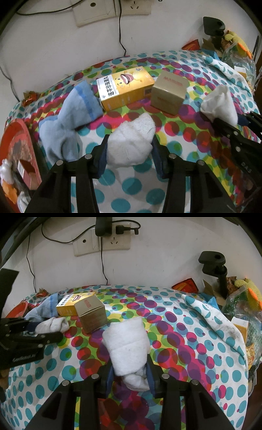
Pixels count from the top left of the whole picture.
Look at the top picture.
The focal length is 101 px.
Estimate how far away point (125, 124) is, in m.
0.101
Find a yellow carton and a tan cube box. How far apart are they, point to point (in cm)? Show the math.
Yellow carton: at (125, 87), depth ≈ 14.0 cm
Tan cube box: at (168, 93), depth ≈ 11.5 cm
Offset in the image plane ≈ 5.5 cm
Depth offset = 14.0 - 11.5 = 2.5 cm
Straight-line distance = sqrt(offset in the image plane^2 + depth offset^2) = sqrt(5.5^2 + 2.5^2) = 6.0 cm
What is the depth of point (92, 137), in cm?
13.6
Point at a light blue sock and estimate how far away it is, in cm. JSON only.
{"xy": [75, 111], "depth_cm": 11.9}
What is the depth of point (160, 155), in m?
0.073
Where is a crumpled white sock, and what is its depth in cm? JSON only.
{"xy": [136, 129], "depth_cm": 9.7}
